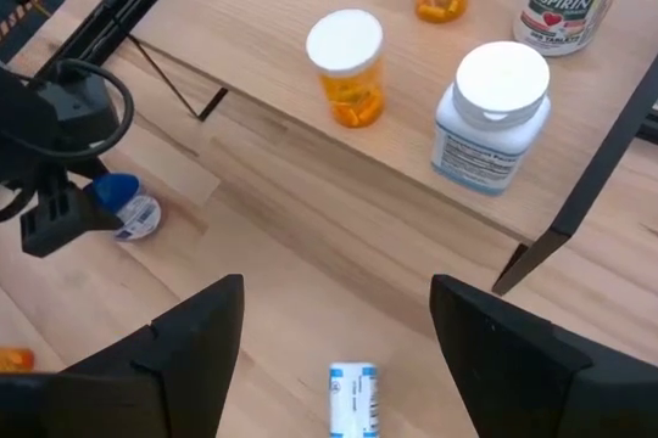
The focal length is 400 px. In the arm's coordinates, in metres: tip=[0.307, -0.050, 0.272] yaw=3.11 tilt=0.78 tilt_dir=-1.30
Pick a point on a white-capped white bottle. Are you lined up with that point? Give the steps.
White-capped white bottle: pixel (495, 104)
Going straight down, the gripper lands at: (403, 352)
Gap right in the image ≈ 0.061 m
Gap up in the image ≈ 0.091 m
Image right, in the arm's axes = (cos(yaw), sin(yaw)) = (cos(3.11), sin(3.11)) = (-1.000, 0.032)
Image up, in the arm's axes = (-sin(yaw), cos(yaw)) = (-0.032, -1.000)
Move = gap right * image right + gap up * image up = 0.061 * (-1.000, 0.032) + 0.091 * (-0.032, -1.000) = (-0.064, -0.089) m
Target = tip + move = (0.307, -0.050) + (-0.064, -0.089) = (0.243, -0.139) m
Length of the move = sqrt((-0.064)^2 + (-0.089)^2) = 0.110 m
Lined up (within 0.02 m)? 0.110 >= 0.02, so no
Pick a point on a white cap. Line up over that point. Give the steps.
White cap: pixel (346, 34)
Going straight down, the gripper lands at: (403, 352)
Gap right in the image ≈ -0.005 m
Gap up in the image ≈ 0.165 m
Image right, in the arm's axes = (cos(yaw), sin(yaw)) = (cos(3.11), sin(3.11)) = (-1.000, 0.032)
Image up, in the arm's axes = (-sin(yaw), cos(yaw)) = (-0.032, -1.000)
Move = gap right * image right + gap up * image up = -0.005 * (-1.000, 0.032) + 0.165 * (-0.032, -1.000) = (0.000, -0.165) m
Target = tip + move = (0.307, -0.050) + (0.000, -0.165) = (0.307, -0.215) m
Length of the move = sqrt(0.000^2 + (-0.165)^2) = 0.165 m
Lined up already (within 0.02 m)? 0.165 >= 0.02, so no
